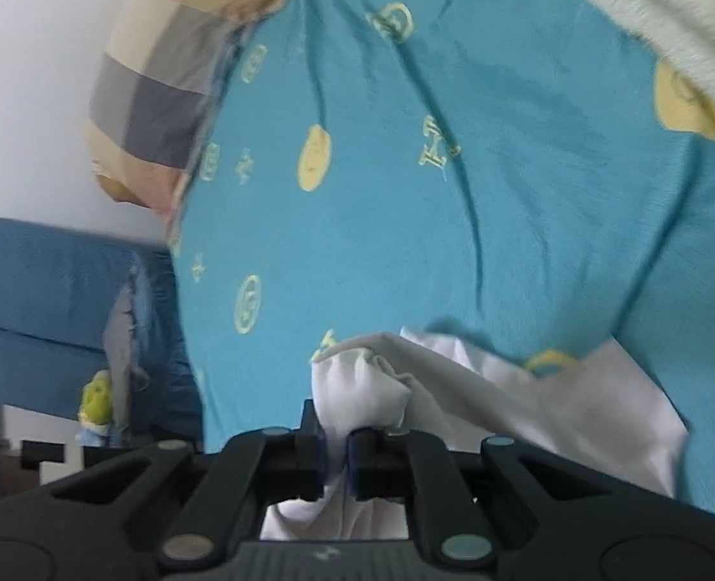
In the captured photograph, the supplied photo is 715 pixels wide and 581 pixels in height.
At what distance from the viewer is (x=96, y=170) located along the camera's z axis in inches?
41.63

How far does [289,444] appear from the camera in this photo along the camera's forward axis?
10.0 cm

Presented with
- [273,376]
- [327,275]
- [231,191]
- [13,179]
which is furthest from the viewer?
[13,179]

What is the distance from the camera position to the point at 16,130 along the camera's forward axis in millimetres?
962

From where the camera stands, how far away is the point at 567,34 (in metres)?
0.270

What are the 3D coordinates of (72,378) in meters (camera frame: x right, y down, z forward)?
(-0.911, 0.284, 1.313)

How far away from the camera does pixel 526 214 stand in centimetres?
27.7

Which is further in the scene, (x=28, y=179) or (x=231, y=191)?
(x=28, y=179)

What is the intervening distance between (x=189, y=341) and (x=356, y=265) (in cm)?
46.3

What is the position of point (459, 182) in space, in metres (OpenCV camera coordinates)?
(0.071, -0.075, 0.319)

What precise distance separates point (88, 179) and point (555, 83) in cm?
123.8

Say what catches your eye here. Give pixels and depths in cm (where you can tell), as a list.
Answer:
- white garment [546,406]
- blue upholstered chair [52,310]: 123.2 cm

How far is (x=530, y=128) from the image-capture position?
29.2cm

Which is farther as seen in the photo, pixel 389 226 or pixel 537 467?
pixel 389 226

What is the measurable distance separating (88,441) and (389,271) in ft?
4.271

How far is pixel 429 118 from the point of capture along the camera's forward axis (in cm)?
35.4

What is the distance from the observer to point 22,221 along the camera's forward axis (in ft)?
3.681

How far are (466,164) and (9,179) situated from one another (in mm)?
1273
